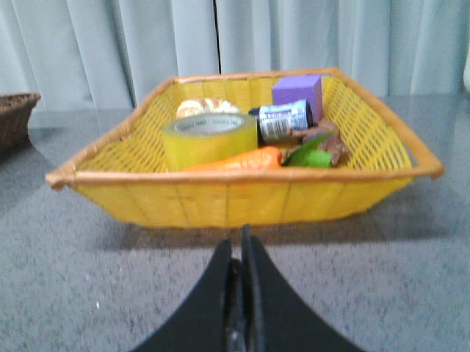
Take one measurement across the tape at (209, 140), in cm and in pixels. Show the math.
Actual size ≈ 11.1 cm
Edge pixels: (164, 147), (259, 124)
Apparent size = √((259 - 164)² + (147 - 124)²) = 98 px
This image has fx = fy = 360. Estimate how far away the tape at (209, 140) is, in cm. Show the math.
Distance = focal length × actual size / apparent size = 360 × 11.1 / 98 = 40.8 cm
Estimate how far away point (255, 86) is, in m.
0.603
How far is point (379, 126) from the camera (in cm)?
36.1
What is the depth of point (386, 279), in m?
0.247
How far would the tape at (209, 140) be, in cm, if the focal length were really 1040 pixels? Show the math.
Distance = focal length × actual size / apparent size = 1040 × 11.1 / 98 = 117.8 cm
